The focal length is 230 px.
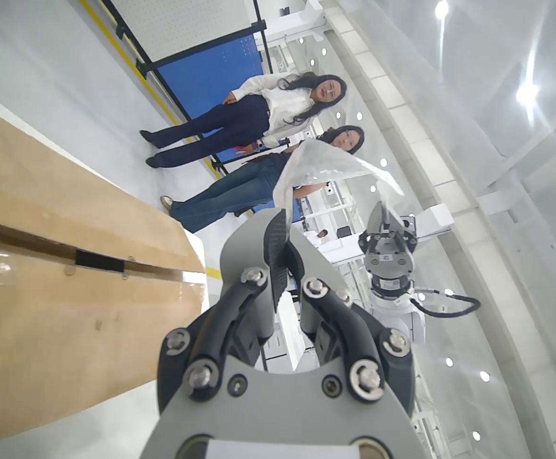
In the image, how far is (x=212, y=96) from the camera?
2317 mm

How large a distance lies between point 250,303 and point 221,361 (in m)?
0.022

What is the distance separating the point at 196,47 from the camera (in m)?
1.879

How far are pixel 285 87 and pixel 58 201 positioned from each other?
1737 mm

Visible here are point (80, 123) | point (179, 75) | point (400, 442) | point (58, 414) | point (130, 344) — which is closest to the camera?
point (400, 442)

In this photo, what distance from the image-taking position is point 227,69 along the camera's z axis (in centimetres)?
212.4

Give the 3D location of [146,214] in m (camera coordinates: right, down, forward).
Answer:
(-0.192, -0.021, 0.327)

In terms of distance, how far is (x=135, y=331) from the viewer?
244 mm

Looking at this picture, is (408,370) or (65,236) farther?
(65,236)

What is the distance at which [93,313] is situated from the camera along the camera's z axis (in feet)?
0.653

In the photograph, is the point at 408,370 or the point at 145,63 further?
the point at 145,63

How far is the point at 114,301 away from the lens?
222 mm

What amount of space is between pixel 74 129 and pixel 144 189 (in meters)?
0.533

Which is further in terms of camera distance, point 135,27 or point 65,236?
point 135,27

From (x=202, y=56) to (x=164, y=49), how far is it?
32.1 centimetres

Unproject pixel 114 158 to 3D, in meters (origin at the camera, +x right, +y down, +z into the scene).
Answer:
(-1.025, -0.443, 1.380)

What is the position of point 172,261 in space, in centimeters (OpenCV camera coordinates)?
(-15.4, 4.7, 32.9)

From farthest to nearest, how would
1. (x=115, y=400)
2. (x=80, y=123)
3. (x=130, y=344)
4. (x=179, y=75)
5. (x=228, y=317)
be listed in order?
1. (x=179, y=75)
2. (x=80, y=123)
3. (x=115, y=400)
4. (x=130, y=344)
5. (x=228, y=317)

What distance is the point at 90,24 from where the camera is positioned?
1421 mm

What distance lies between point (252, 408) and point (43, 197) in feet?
0.776

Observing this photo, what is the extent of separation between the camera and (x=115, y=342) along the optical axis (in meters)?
0.218

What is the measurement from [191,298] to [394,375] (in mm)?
354

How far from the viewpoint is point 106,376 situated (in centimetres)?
20.4
